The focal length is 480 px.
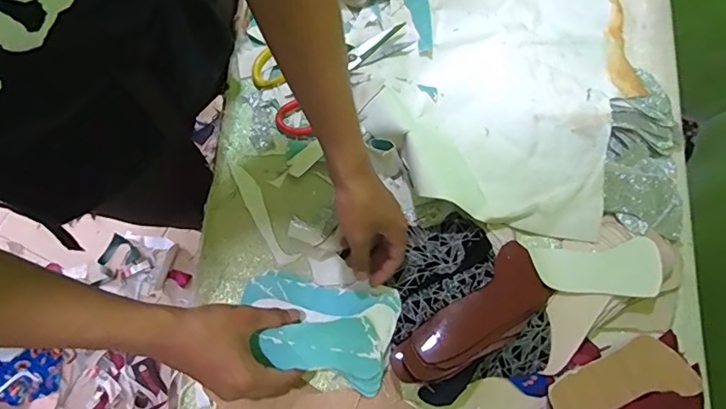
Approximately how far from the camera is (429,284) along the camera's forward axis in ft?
1.834

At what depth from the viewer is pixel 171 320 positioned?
0.432 metres

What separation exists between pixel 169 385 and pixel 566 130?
3.705ft

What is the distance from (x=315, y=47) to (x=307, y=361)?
0.309 metres

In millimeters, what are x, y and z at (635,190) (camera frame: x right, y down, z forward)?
(340, -18, 601)

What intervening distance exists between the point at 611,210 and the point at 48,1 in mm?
598

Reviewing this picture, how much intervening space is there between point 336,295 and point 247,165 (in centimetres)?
19.8

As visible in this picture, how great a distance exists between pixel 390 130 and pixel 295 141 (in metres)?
0.127

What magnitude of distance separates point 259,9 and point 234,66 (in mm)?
261

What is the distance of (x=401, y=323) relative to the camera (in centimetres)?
54.6

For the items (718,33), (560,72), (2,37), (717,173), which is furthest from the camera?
(717,173)

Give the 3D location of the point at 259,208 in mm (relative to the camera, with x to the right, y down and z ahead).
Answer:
(-128, 5, 595)

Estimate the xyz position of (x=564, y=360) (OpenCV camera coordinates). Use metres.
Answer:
(0.226, 0.175, 0.540)

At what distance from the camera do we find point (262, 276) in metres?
0.558

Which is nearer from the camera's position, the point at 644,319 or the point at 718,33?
the point at 644,319

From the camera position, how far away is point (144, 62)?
1.351ft

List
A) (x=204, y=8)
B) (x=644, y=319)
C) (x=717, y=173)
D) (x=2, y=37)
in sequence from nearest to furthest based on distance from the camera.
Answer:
(x=2, y=37)
(x=204, y=8)
(x=644, y=319)
(x=717, y=173)

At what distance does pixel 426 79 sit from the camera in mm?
632

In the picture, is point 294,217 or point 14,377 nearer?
point 294,217

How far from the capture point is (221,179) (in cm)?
60.3

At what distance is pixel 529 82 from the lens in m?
0.624

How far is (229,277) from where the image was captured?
57.4 centimetres
